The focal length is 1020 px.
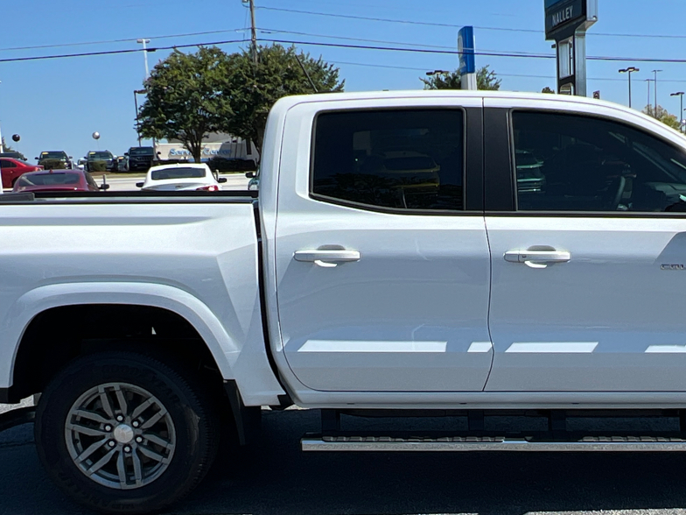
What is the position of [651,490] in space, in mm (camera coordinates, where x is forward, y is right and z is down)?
(4973, 1567, 1178)

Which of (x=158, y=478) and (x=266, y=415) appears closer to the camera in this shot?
(x=158, y=478)

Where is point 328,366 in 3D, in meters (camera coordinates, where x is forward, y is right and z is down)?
(4.69, -0.07, 0.50)

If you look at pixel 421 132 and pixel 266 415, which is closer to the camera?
pixel 421 132

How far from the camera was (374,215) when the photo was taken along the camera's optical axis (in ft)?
15.5

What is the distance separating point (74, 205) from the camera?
501cm

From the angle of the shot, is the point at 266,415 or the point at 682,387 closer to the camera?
the point at 682,387

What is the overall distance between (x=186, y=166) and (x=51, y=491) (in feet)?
69.3

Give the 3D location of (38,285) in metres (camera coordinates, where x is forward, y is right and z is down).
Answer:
(4.78, -1.37, 0.14)

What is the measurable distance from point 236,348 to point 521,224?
1.42 metres

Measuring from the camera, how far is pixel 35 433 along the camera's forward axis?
4792mm

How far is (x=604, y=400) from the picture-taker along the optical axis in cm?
465

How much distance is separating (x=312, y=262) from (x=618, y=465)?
213 cm

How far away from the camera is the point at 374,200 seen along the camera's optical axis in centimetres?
479

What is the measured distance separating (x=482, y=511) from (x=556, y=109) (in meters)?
1.95

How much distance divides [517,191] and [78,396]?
225cm

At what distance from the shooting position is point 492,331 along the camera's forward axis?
15.1ft

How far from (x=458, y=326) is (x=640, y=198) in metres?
1.05

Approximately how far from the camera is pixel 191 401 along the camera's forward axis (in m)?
4.82

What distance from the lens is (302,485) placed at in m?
5.32

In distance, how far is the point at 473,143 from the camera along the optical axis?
4.80m
